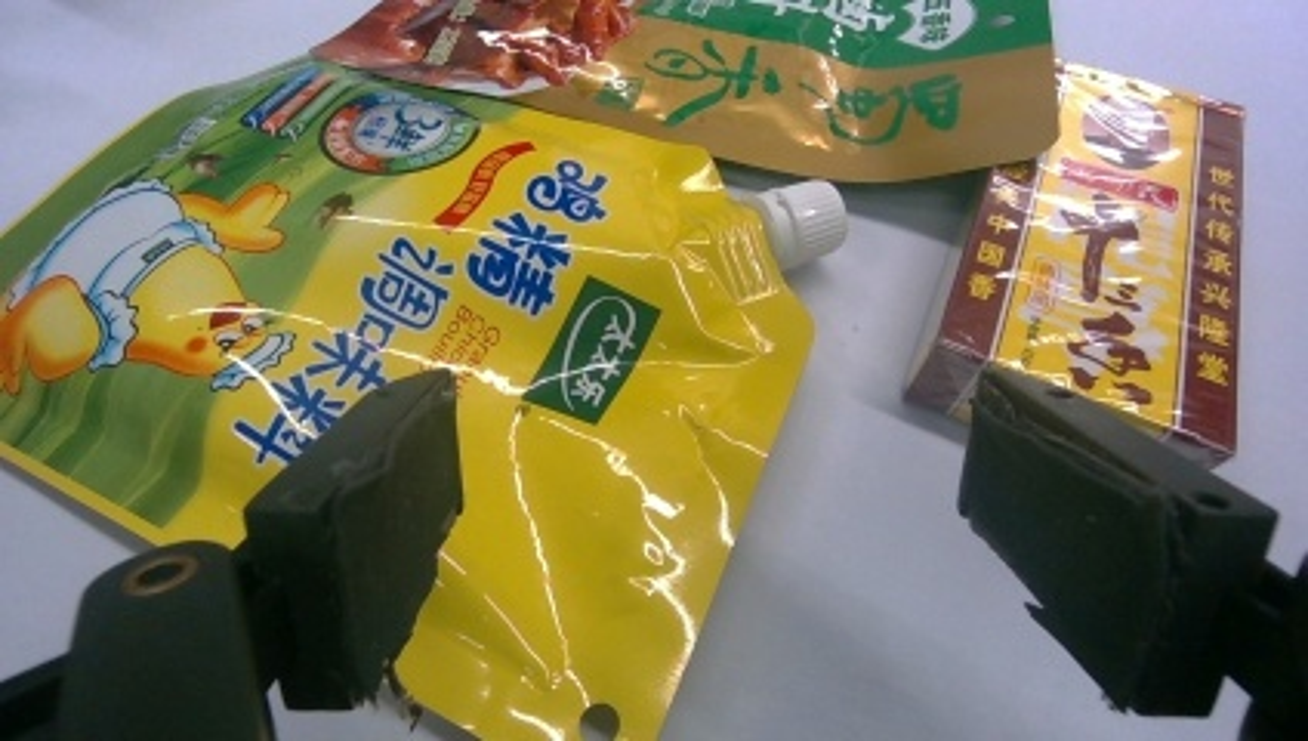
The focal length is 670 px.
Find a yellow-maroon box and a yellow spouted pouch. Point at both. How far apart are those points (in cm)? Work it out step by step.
Yellow-maroon box: at (1087, 297), depth ≈ 15.1 cm
Yellow spouted pouch: at (343, 230), depth ≈ 16.0 cm
Offset across the image ≈ 17.3 cm
Depth offset = 16.0 - 15.1 = 0.9 cm
Total distance = √(offset across the image² + depth offset²) = √(17.3² + 0.9²) = 17.3 cm
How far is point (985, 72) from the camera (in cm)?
19.7
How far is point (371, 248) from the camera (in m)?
0.158
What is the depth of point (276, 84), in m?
0.198
